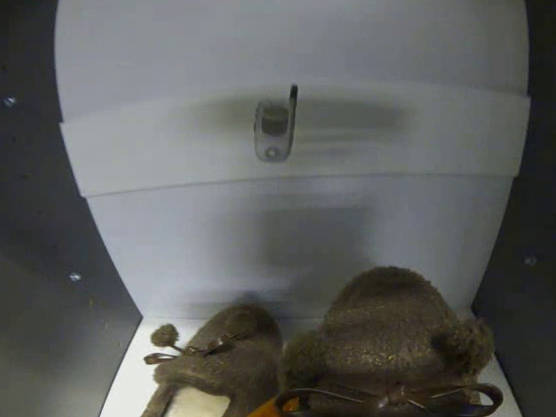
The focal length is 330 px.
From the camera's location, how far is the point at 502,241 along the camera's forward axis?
21.5 cm

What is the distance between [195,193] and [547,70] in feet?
0.854

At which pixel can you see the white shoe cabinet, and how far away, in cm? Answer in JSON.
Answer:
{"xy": [293, 27], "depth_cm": 17.1}

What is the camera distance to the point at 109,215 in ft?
0.831

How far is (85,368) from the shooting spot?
0.208 metres

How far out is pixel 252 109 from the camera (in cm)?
19.9

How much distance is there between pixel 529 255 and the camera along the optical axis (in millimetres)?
177

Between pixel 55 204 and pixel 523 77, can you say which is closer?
pixel 523 77

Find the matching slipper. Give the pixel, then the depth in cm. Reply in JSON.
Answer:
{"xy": [208, 377], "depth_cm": 16.5}

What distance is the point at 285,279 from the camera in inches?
10.61

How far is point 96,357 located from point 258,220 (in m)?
0.199

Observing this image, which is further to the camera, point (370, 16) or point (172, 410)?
point (172, 410)

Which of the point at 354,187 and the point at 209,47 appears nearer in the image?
the point at 209,47

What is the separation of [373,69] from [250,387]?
23.2cm

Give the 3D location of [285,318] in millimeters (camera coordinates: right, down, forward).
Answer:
(5, 118, 293)

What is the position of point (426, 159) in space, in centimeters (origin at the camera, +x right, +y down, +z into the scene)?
(9.7, -4.0, 20.1)

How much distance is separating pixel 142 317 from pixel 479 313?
1.134ft

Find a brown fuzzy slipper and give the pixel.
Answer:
(393,337)

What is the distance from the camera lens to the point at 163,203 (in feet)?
0.793

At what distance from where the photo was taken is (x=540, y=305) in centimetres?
15.7

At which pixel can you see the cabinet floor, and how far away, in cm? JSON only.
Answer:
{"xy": [123, 397], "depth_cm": 21.3}

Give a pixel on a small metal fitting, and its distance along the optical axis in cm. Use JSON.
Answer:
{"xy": [274, 127], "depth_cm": 20.3}
